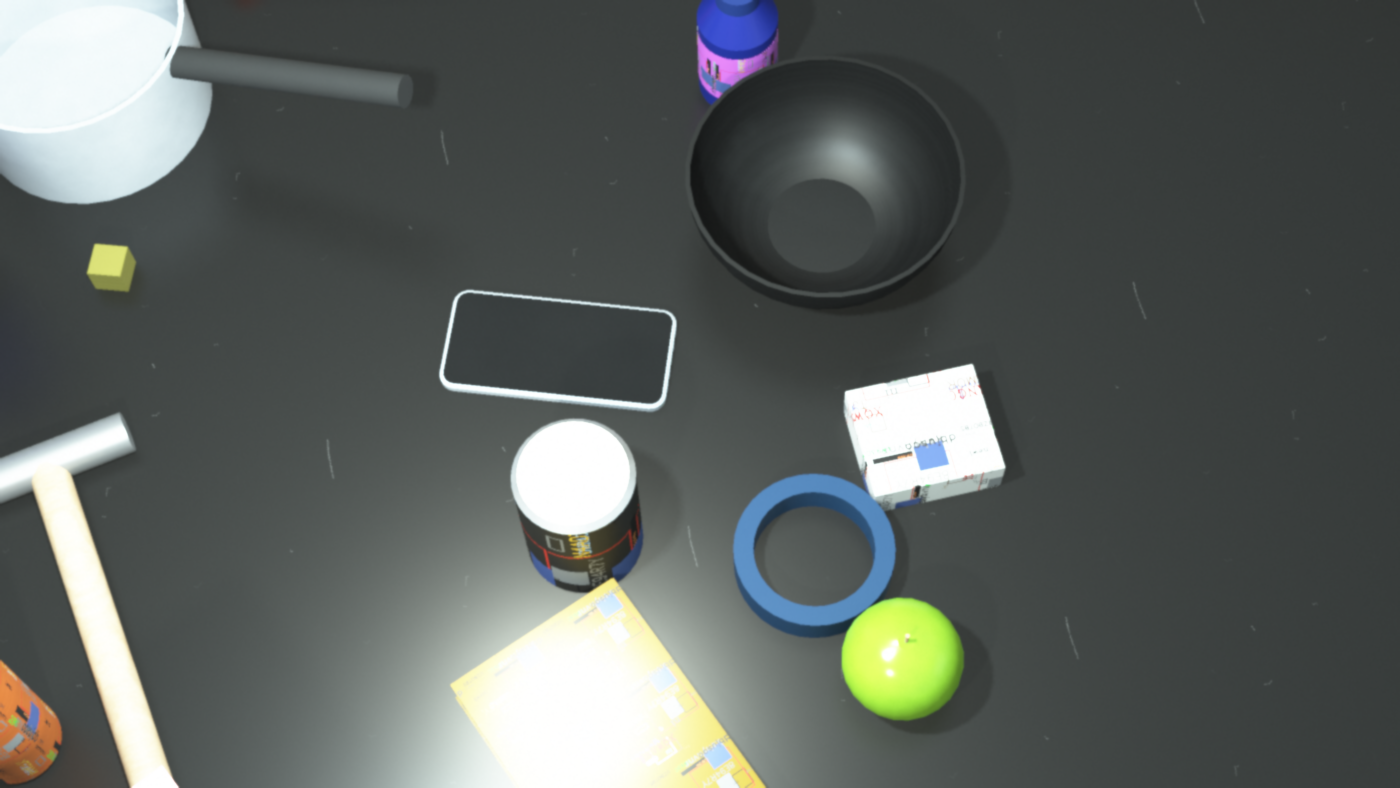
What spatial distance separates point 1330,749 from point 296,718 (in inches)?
24.81

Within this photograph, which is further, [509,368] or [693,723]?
[509,368]

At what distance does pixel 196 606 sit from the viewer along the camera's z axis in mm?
1334

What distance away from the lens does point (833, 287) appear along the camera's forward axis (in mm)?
1413

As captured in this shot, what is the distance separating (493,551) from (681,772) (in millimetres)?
195

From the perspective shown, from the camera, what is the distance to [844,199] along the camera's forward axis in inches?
56.92

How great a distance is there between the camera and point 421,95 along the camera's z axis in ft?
4.90

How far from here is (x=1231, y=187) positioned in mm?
1449

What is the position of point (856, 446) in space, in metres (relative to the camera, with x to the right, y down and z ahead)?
(0.100, 0.034, 1.360)

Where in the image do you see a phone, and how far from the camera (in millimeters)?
(559, 350), 1396 millimeters

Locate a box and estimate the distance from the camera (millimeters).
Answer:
(923, 438), 1340 millimeters

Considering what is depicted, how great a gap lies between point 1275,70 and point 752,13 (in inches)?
14.99

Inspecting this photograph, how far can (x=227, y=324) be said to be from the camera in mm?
1418

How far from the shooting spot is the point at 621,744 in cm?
126.4

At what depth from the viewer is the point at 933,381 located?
1.36 metres

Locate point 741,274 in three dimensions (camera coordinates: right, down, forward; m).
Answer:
(0.026, -0.076, 1.351)

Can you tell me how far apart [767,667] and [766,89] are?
39.2 cm

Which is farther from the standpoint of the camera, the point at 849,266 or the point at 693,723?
the point at 849,266

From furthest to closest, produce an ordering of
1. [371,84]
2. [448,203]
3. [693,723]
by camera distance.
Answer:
[448,203] → [371,84] → [693,723]
